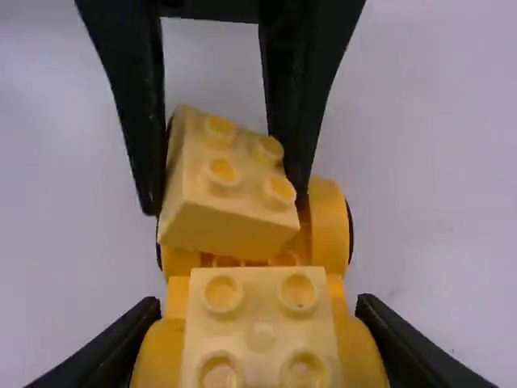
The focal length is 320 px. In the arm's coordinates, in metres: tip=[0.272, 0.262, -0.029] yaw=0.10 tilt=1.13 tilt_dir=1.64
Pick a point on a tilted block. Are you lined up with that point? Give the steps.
Tilted block: pixel (224, 182)
Spot straight below the gripper: (261, 313)
Error right in the picture ≈ -0.011 m
Error up in the picture ≈ 0.020 m
Picture right, in the arm's axes = (cos(yaw), sin(yaw)) = (cos(0.10), sin(0.10)) = (0.995, 0.100)
Picture up, in the arm's axes = (-sin(yaw), cos(yaw)) = (-0.100, 0.995)
Move = error right * picture right + error up * picture up = -0.011 * (0.995, 0.100) + 0.020 * (-0.100, 0.995) = (-0.013, 0.019) m
Target = tip + move = (0.272, 0.262) + (-0.013, 0.019) = (0.259, 0.281) m
Length of the move = sqrt((-0.013)^2 + 0.019^2) = 0.023 m
Lined up (within 0.02 m)? 0.023 >= 0.02, so no
